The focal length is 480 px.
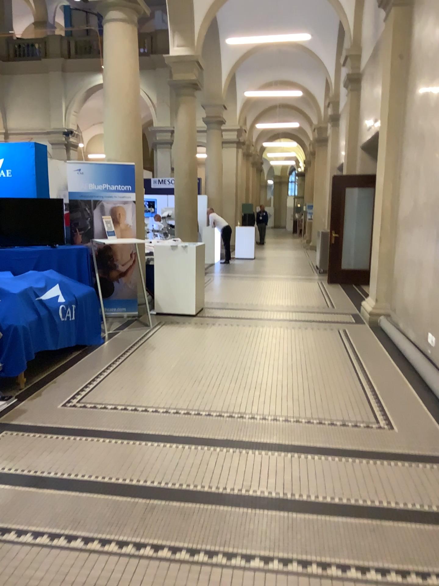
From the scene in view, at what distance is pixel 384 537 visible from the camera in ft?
7.29

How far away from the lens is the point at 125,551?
2.10m

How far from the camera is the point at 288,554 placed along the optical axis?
2100mm

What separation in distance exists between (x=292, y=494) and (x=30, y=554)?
1.30 meters

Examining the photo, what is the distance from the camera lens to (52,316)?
14.2ft

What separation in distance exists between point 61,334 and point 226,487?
2458mm

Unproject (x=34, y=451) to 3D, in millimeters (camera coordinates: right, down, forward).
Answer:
(-1122, 1000, 2951)

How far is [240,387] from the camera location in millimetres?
4121

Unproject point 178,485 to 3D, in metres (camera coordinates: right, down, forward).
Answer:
(-0.22, 1.08, 2.64)

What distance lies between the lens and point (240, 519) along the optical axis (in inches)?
92.2

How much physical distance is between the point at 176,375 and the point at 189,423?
102cm

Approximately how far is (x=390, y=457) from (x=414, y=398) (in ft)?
3.69

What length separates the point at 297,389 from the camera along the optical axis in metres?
4.08

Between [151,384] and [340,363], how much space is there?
6.11 feet

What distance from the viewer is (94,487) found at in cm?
259

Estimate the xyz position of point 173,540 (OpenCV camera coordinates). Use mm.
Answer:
(-201, 1139, 2178)

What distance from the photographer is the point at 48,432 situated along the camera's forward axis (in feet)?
10.5
